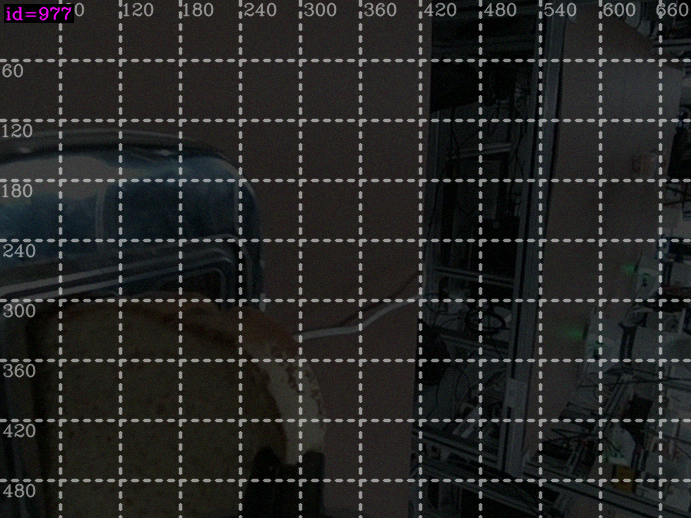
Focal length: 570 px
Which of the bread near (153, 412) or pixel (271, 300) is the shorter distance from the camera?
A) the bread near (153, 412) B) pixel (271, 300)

A

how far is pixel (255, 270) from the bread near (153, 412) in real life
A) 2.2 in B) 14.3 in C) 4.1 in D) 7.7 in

C

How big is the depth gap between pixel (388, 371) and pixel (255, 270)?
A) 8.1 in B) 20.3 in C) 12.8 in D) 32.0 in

B

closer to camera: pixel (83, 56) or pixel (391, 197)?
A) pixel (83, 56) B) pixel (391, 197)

A

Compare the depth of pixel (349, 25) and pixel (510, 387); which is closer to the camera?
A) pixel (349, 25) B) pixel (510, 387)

A

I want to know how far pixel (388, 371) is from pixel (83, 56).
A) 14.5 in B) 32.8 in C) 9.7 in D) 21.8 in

D

